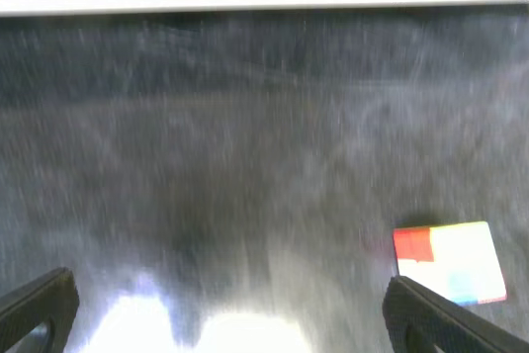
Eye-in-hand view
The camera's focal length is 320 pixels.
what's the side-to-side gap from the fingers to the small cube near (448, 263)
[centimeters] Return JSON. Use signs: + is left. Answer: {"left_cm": -16.9}
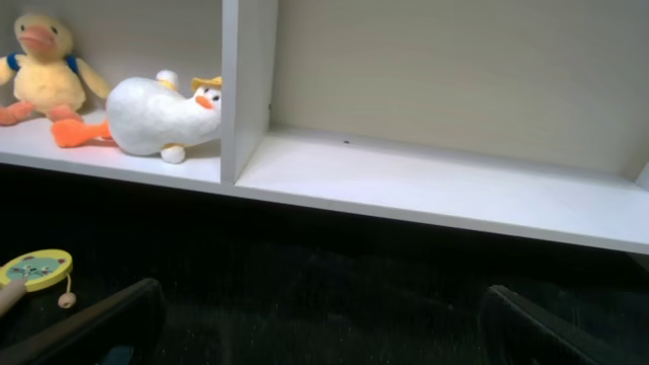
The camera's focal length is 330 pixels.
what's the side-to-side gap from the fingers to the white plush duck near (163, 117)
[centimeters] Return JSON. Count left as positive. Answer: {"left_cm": 15.4}
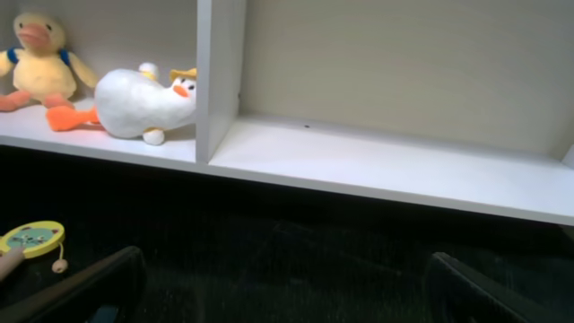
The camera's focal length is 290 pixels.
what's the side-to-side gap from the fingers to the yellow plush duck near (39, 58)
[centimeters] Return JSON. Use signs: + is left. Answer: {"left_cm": 31.6}
